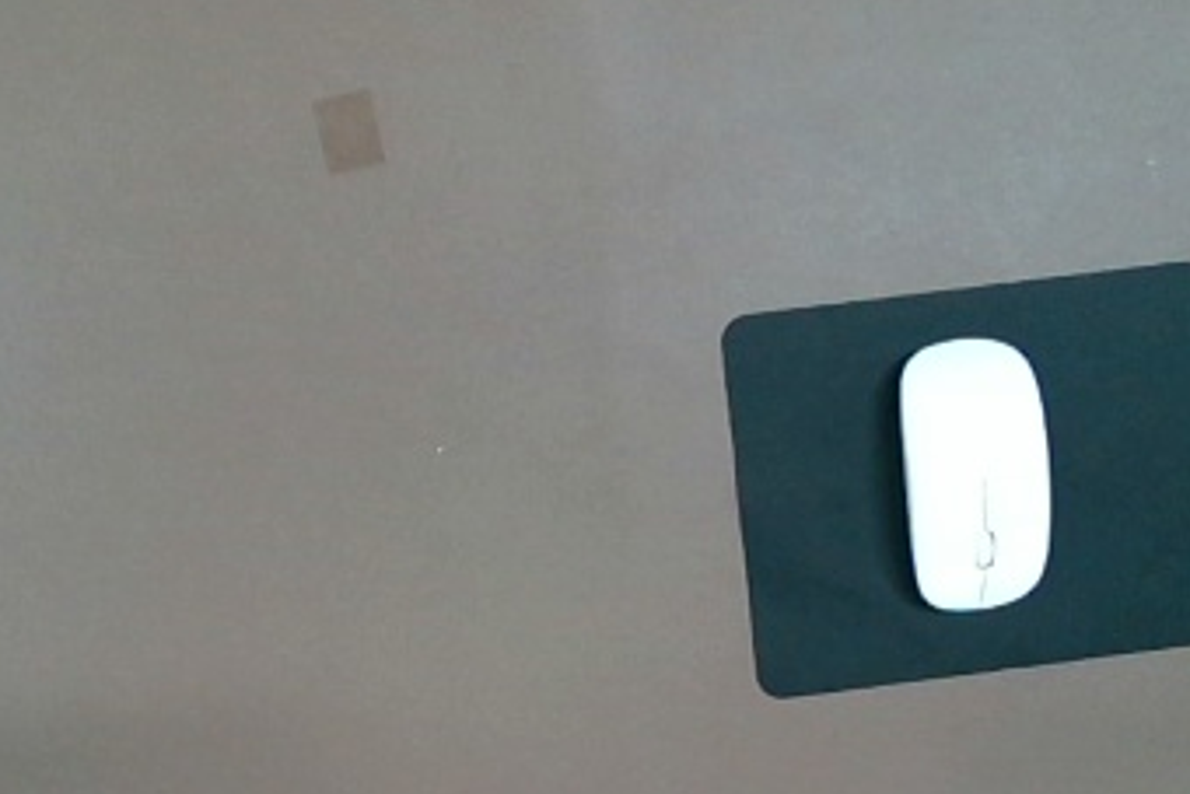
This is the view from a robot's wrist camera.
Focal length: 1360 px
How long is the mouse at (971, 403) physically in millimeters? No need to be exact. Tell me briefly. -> 114 millimetres.
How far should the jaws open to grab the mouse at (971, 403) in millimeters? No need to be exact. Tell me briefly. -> 61 millimetres wide.
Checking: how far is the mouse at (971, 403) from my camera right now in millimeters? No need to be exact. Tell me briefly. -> Looks like 561 millimetres.
